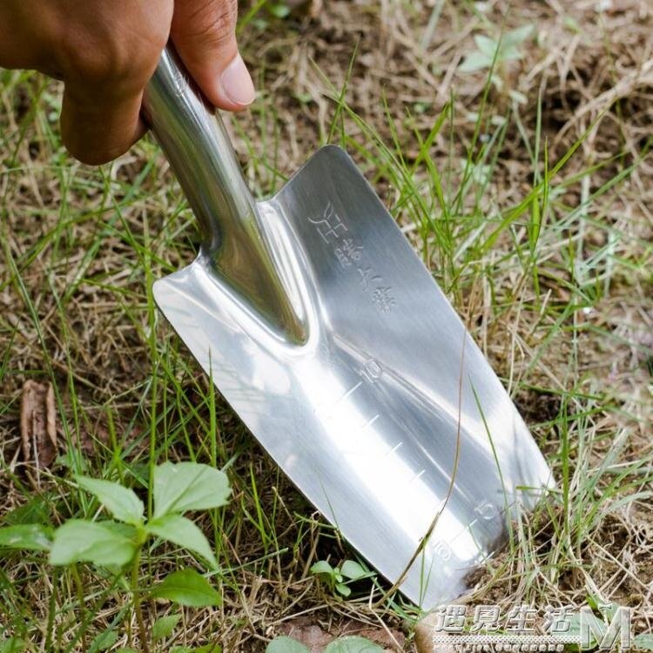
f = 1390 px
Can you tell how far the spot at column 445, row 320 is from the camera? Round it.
18 inches
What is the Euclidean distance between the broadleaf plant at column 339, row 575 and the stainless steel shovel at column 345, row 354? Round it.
3 inches
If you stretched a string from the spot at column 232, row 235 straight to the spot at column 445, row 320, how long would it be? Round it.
3 inches
